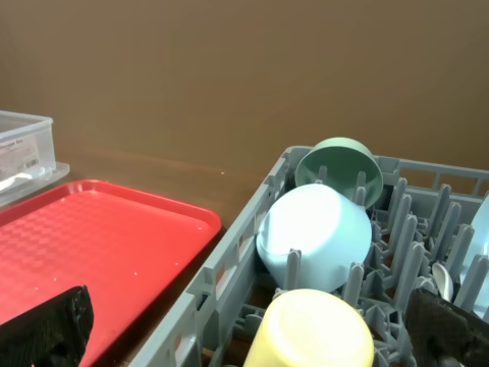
**What's the remaining forward stroke to the red serving tray located at (48,245)?**
roughly 27.8 cm

**How far do the fingertips need to slide left or right to match up with the grey rack located at (231,275)?**
left by 1.7 cm

**Find the distance between the grey rack located at (231,275) and the camera.**
roughly 29.7 cm

**If the gripper were to line up with the red serving tray located at (48,245), would it shift left or right?**
left

